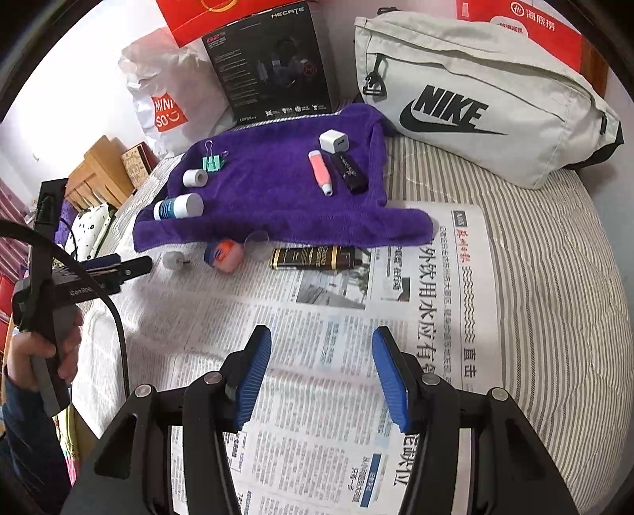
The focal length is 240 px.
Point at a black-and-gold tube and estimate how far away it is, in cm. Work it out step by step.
Location: (313, 257)
Opposite edges: (270, 258), (361, 258)
Apparent size = 361 − 270 = 91 px
Actual size ≈ 8.6 cm
Depth = focal length × actual size ÷ apparent size = 240 × 8.6 ÷ 91 = 22.7 cm
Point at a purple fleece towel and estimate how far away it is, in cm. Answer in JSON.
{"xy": [273, 198], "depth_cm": 28.2}
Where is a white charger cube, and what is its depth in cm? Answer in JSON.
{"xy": [334, 142], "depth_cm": 28.4}
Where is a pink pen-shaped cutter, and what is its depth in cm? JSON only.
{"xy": [321, 174], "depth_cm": 26.9}
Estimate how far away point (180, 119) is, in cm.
35.5
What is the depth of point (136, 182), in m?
0.712
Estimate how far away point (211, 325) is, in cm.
21.4
